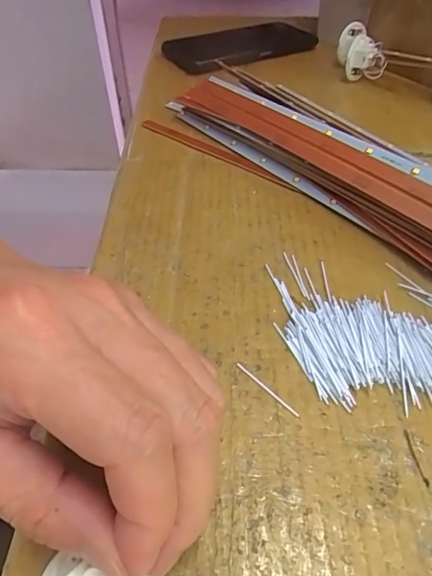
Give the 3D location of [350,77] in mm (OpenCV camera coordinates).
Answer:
(128, -201, 421)

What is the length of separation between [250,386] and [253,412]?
1.2cm

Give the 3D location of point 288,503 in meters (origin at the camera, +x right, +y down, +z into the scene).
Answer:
(0.027, 0.080, 0.163)

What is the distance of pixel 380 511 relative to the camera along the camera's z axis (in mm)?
161

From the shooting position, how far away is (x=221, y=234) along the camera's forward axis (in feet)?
0.886

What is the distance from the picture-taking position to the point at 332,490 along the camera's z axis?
16.6cm

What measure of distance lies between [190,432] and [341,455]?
0.080 meters

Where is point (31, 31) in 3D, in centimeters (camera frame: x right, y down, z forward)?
(-61.2, -85.1, 145.9)

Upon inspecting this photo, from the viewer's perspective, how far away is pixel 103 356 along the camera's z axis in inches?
4.78

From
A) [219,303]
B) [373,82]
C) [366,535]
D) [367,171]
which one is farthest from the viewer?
[373,82]

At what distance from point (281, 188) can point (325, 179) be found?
0.117 ft

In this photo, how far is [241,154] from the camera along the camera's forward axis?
331 millimetres

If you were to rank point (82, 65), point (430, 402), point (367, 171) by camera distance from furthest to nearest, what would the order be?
1. point (82, 65)
2. point (367, 171)
3. point (430, 402)

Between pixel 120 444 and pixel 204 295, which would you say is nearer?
pixel 120 444

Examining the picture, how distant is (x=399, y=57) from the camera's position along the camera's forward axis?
399 mm

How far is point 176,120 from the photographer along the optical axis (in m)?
0.375

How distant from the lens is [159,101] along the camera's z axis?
1.295ft

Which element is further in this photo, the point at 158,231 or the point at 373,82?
the point at 373,82

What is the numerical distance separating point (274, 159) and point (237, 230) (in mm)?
72

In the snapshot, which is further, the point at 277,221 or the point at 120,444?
the point at 277,221

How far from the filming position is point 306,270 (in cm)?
24.7

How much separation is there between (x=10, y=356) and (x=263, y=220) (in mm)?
196

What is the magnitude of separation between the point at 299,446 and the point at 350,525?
33mm
